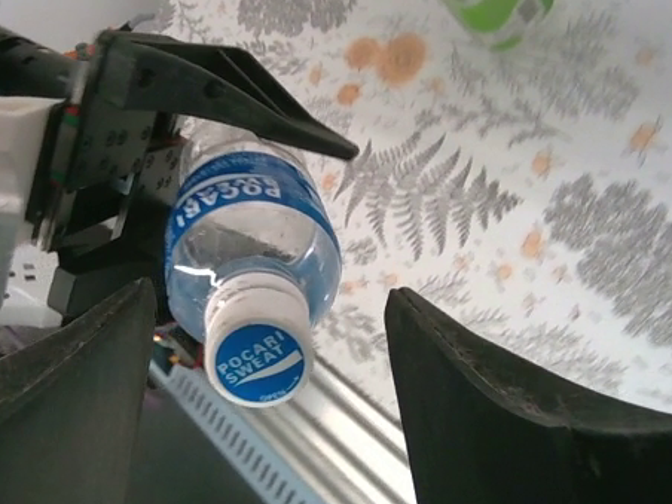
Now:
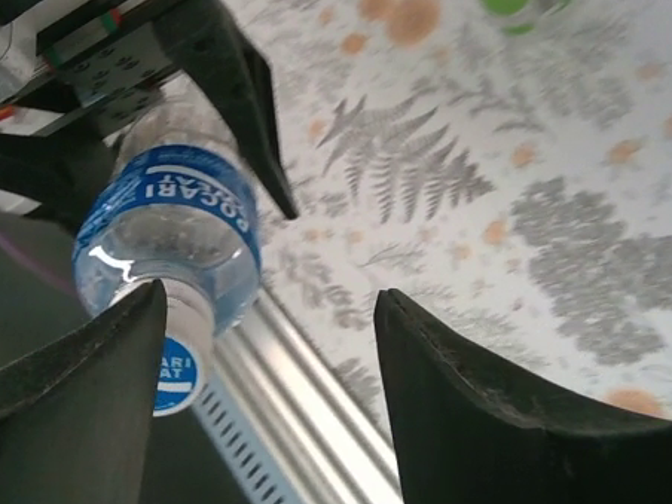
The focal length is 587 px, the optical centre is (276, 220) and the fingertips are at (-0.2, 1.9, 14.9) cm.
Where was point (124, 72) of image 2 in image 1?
[123, 146]
